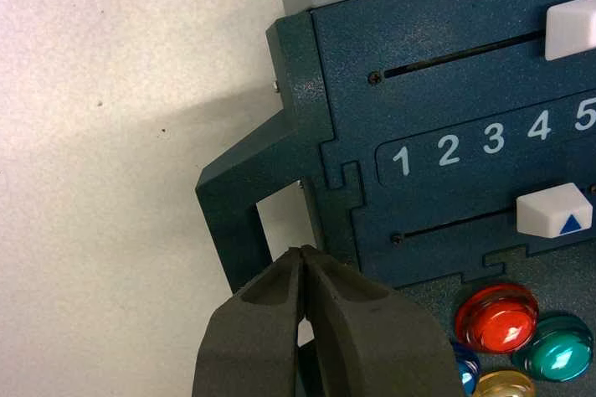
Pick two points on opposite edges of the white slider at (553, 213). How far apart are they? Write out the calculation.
True span ≈ 1.6 cm
Opposite edges: (546, 188), (560, 236)
Apparent span = sqrt((560 - 546)^2 + (236 - 188)^2) = 50 px
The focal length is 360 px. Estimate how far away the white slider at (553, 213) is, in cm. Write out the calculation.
Distance from the camera = focal length * true span / apparent span = 360 * 1.6 / 50 = 11.5 cm
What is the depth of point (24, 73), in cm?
17.8
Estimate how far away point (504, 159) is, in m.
0.119
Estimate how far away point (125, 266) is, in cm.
22.4
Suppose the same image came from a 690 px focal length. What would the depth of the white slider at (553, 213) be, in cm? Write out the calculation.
Distance from the camera = focal length * true span / apparent span = 690 * 1.6 / 50 = 22.1 cm
